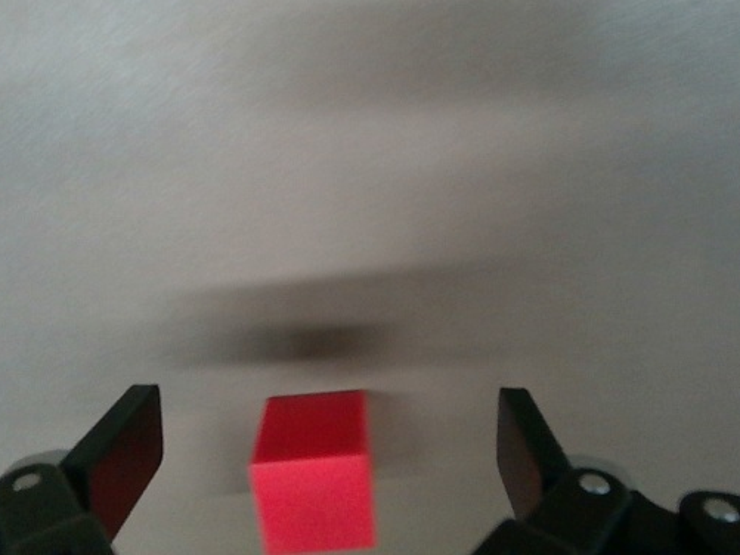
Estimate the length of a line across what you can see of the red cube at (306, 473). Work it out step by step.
Real span ≈ 3.5 cm
Opposite edges: (250, 477), (371, 469)
Span in pixels = √((371 - 250)² + (477 - 469)²) = 121 px
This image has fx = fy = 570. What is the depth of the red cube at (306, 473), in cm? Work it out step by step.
Distance = focal length · real span / span in pixels = 570 · 3.5 / 121 = 16.5 cm
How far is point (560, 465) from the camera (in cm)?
11.5
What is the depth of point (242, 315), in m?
0.194
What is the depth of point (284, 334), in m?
0.196
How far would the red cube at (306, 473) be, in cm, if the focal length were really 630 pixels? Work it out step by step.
Distance = focal length · real span / span in pixels = 630 · 3.5 / 121 = 18.2 cm
